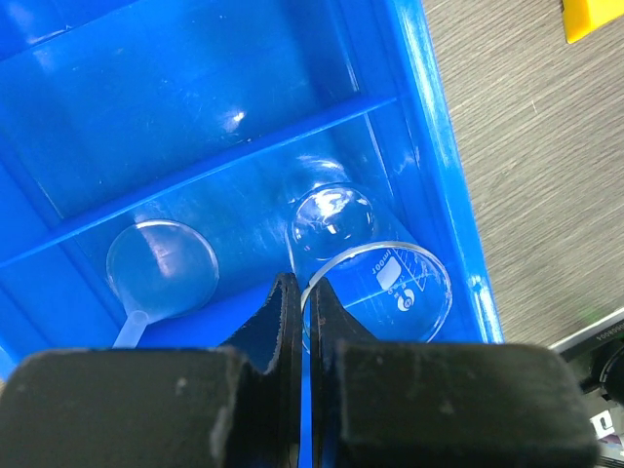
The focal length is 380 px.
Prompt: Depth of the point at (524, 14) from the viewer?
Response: It's 0.206 m away.

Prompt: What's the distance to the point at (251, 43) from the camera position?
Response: 0.192 m, roughly.

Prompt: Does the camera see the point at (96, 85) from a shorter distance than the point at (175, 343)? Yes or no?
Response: yes

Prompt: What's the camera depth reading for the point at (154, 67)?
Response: 0.190 m or so.

